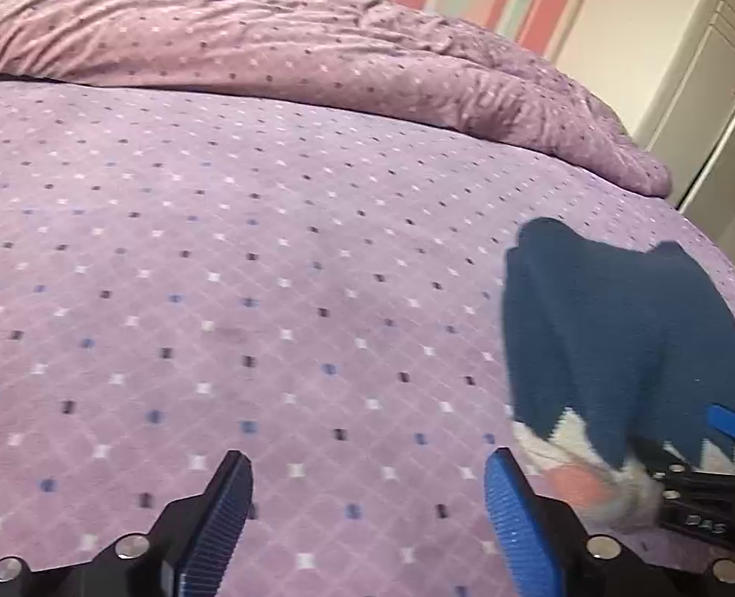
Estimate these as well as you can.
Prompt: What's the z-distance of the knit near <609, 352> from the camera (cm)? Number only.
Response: 27.8

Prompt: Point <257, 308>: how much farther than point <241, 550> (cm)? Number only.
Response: 12.5

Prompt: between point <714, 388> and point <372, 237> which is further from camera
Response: point <372, 237>

